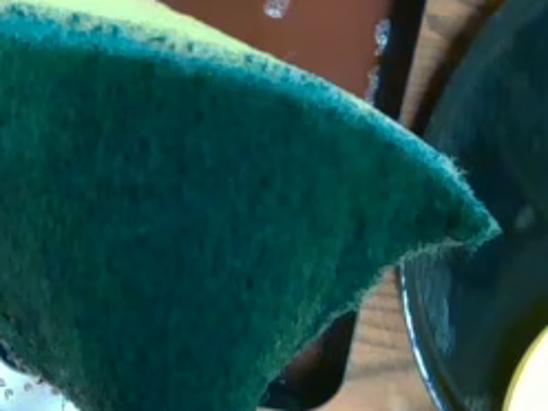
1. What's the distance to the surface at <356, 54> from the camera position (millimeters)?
Around 402 mm.
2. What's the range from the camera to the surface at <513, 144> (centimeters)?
Around 43.2 cm.
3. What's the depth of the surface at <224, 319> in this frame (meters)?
Around 0.069 m.
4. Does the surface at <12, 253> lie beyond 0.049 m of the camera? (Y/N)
Y.
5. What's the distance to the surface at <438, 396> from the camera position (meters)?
Around 0.431 m.
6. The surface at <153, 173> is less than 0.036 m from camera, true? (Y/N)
N.
